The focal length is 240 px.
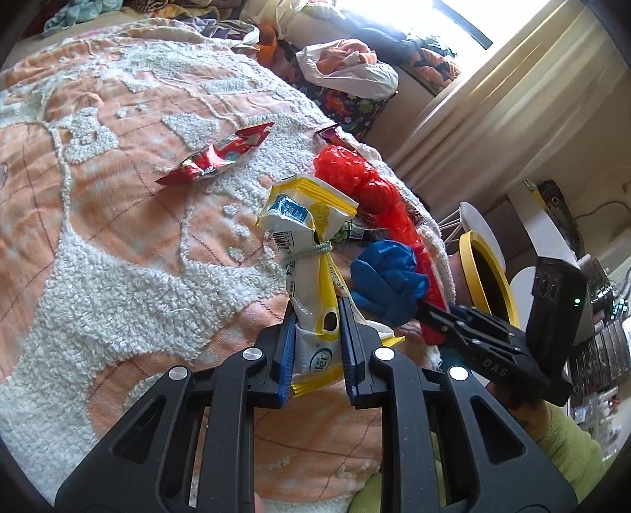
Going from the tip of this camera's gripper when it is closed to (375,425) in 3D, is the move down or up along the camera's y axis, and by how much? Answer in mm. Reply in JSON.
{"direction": "down", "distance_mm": 97}

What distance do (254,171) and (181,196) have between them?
7.4 centimetres

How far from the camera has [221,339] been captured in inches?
4.66

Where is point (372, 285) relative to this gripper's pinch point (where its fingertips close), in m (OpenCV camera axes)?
(0.044, -0.009, 0.050)

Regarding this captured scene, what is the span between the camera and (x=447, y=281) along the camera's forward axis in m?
0.30

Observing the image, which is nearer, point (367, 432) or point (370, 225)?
point (367, 432)

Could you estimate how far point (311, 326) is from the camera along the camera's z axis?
0.330 ft

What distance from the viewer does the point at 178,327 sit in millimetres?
107

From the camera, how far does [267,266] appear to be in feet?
0.54

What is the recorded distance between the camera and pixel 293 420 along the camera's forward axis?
4.67 inches

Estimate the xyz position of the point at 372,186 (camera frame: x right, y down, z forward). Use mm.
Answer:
(56, -62, 225)

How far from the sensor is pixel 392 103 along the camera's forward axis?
3.865 ft

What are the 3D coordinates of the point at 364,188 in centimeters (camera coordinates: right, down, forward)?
(4.8, -6.0, 22.5)

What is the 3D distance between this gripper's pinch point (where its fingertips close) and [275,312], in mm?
32

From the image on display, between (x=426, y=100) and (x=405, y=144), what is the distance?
0.33 m

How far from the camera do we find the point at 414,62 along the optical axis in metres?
0.99

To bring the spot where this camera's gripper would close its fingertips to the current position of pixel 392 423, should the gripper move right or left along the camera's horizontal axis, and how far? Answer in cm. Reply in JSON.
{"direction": "right", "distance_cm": 2.1}

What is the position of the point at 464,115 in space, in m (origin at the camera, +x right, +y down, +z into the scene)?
(0.774, -0.705, 0.937)

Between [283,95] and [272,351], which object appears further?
[283,95]

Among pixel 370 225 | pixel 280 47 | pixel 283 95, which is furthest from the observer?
pixel 280 47

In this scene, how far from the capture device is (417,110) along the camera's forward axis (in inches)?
44.52

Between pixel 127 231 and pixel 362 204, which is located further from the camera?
pixel 362 204

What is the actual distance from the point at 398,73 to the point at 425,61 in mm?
191

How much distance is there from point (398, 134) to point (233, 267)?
1.43 m

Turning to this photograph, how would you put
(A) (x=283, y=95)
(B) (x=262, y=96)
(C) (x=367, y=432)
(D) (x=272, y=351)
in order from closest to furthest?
(D) (x=272, y=351) < (C) (x=367, y=432) < (B) (x=262, y=96) < (A) (x=283, y=95)

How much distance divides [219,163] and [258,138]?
1.78 inches

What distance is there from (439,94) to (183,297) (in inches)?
55.05
